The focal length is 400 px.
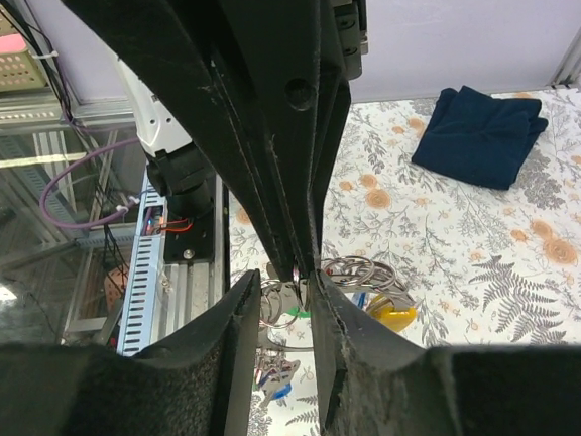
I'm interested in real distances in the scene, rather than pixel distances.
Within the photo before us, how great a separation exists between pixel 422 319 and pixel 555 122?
504mm

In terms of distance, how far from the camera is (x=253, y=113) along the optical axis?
0.11 m

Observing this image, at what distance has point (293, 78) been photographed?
0.335ft

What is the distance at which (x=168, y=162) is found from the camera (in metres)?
0.48

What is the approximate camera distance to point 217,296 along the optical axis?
1.701ft

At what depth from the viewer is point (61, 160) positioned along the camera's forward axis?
27.79 inches

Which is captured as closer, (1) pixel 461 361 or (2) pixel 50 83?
(1) pixel 461 361

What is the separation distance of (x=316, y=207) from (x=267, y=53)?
0.07m

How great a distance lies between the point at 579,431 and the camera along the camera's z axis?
0.03m

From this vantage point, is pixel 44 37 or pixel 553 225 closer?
pixel 553 225

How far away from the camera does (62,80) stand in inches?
28.48

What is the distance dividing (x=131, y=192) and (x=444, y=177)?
51.4 cm

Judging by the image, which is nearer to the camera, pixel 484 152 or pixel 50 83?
pixel 484 152

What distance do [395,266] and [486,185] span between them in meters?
0.22

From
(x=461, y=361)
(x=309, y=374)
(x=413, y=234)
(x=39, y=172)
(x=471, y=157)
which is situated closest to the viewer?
(x=461, y=361)

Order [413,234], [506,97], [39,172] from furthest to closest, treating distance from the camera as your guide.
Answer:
[506,97], [39,172], [413,234]

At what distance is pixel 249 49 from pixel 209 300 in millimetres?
458

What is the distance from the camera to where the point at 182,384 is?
4.5 centimetres

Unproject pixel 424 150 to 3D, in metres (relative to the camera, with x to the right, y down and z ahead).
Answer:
(0.223, -0.112, 0.662)

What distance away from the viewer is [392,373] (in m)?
0.04

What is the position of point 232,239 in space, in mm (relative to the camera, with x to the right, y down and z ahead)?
(-85, 32, 576)

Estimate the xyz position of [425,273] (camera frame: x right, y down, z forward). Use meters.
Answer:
(0.184, 0.075, 0.538)

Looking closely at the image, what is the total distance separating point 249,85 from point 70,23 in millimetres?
728
